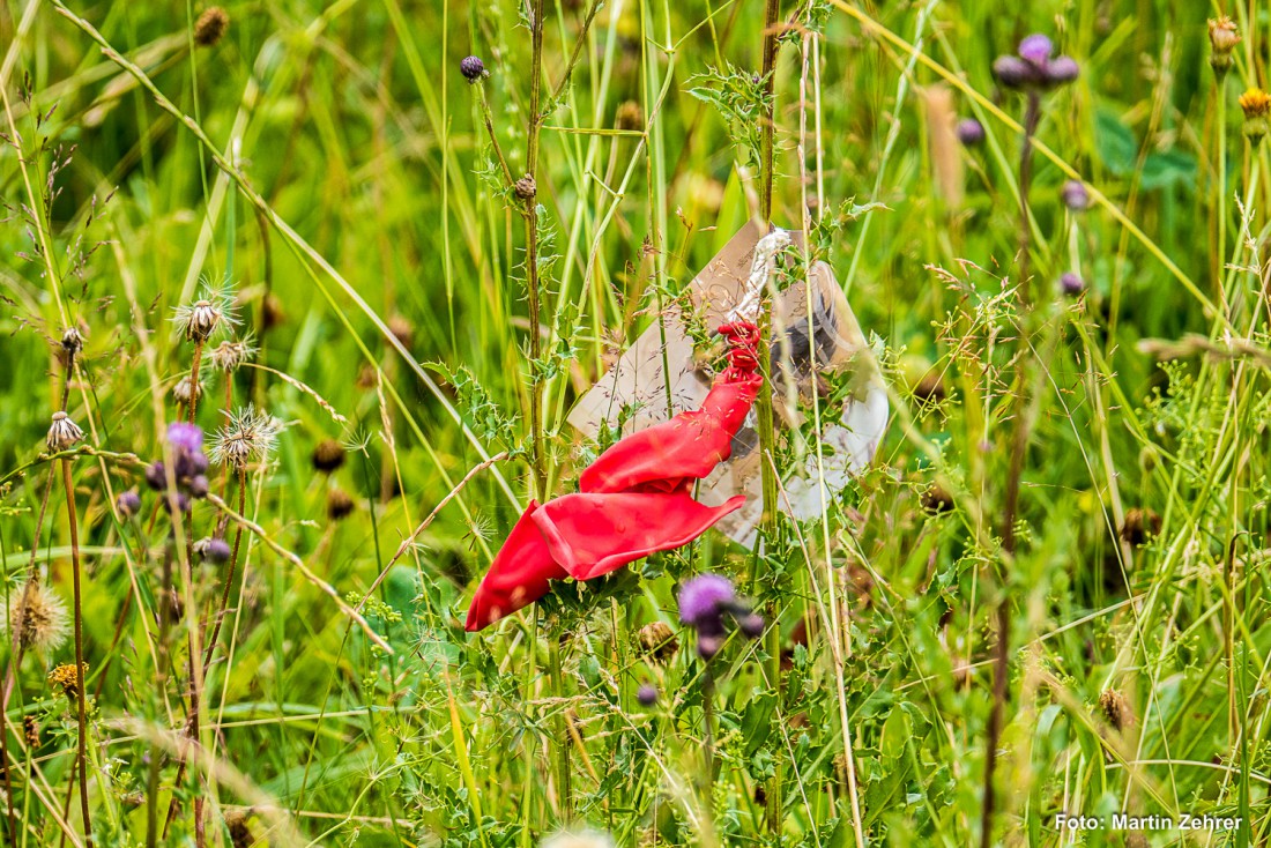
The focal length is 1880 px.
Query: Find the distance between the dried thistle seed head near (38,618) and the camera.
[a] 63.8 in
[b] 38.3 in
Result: b
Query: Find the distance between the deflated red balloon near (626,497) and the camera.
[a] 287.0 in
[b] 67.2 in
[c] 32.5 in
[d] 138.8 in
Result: c
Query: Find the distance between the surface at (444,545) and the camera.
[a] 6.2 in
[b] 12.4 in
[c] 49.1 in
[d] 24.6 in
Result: c
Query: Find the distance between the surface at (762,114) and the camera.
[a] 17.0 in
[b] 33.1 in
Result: b
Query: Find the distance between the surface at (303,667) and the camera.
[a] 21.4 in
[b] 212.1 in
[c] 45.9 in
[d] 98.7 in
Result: c
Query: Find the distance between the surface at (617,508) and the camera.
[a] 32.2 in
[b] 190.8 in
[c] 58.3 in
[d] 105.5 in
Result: a
